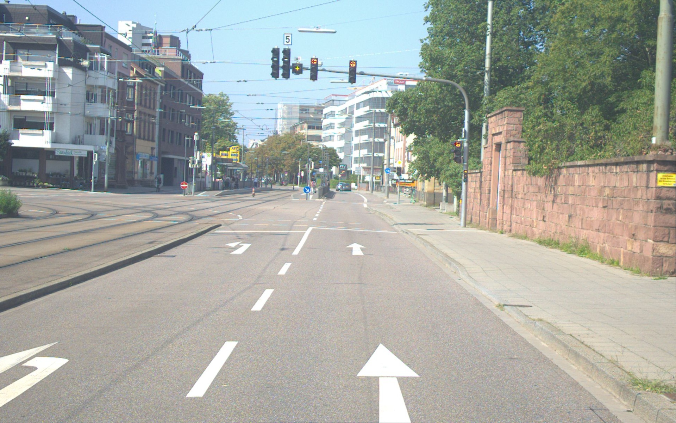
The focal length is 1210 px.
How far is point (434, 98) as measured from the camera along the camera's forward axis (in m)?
55.2

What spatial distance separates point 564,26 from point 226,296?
3833cm

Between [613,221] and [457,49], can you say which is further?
[457,49]

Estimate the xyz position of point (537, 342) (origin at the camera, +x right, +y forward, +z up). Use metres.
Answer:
(2.02, 12.10, -1.34)

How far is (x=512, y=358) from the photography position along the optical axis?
35.8ft

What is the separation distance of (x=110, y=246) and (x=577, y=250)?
33.7ft

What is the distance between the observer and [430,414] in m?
8.25

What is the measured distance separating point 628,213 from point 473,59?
104ft

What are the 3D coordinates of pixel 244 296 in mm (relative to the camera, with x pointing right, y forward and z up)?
(-1271, 16710, -1232)

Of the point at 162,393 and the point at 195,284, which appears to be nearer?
the point at 162,393

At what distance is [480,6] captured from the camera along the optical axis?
179 ft

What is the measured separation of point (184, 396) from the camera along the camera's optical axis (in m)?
8.90

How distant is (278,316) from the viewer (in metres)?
14.3

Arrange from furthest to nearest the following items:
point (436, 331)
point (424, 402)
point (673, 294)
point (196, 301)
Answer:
point (673, 294)
point (196, 301)
point (436, 331)
point (424, 402)

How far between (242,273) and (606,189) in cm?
767

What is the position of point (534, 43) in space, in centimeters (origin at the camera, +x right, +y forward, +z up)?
(925, 5604, 753)

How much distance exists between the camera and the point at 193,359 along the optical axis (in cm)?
1075

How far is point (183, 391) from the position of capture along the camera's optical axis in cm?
911

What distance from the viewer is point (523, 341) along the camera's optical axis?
469 inches

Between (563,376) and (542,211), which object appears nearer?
(563,376)

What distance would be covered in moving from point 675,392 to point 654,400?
9.3 inches

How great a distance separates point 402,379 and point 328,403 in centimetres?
129

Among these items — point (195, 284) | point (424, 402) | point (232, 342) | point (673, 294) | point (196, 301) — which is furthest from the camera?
point (195, 284)
